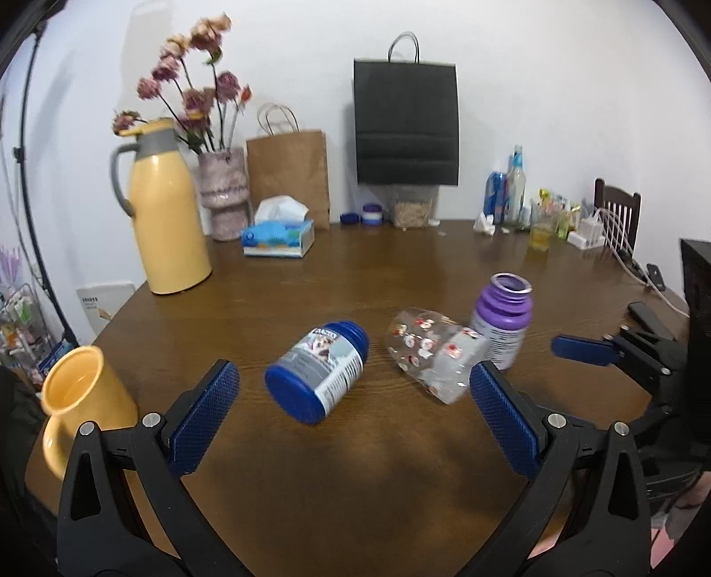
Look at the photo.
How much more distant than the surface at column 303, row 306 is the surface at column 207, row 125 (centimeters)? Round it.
9 centimetres
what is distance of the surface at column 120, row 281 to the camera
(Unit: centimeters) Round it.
77 centimetres
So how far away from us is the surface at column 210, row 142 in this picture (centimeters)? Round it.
53 centimetres
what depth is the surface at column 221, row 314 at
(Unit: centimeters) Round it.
37 centimetres
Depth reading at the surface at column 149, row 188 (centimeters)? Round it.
34 centimetres
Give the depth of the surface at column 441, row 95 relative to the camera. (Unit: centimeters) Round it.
52 centimetres
